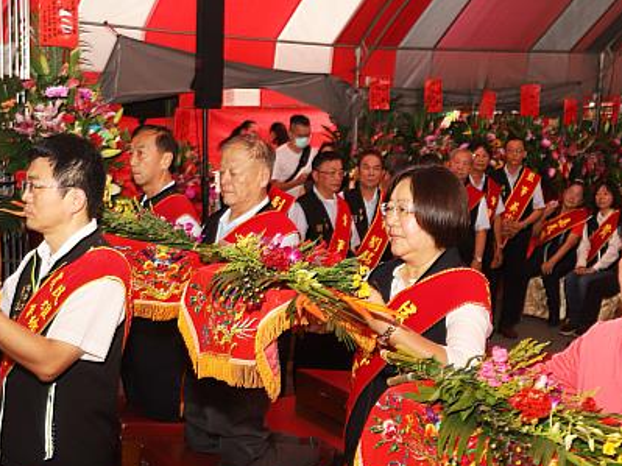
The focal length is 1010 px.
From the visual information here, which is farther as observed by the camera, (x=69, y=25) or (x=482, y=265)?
(x=482, y=265)

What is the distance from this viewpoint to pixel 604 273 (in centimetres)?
730

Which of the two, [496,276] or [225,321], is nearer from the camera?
[225,321]

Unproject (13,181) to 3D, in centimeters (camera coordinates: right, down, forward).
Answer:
(-137, -24, 457)

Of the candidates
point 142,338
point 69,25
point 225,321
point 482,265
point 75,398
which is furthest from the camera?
point 482,265

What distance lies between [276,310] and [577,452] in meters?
1.56

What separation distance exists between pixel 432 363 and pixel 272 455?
1686mm

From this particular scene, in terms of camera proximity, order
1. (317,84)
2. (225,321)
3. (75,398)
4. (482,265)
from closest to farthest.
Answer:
(75,398), (225,321), (482,265), (317,84)

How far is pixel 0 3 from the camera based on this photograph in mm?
4588

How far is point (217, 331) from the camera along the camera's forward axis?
3.33m

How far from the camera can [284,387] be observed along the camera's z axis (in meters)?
5.58

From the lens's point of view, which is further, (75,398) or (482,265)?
(482,265)

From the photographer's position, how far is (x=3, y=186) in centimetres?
464

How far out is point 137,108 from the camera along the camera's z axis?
871 cm

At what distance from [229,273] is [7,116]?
6.70 ft

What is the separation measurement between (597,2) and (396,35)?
2.87 meters

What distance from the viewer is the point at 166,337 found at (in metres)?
4.28

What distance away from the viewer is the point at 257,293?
9.47 feet

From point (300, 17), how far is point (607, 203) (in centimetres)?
352

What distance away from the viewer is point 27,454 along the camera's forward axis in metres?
2.34

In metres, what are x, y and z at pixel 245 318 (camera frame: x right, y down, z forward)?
(-0.21, 0.28, 3.25)

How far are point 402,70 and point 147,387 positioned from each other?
6869mm

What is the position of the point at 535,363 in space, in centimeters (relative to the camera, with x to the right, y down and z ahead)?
(46, 27, 208)
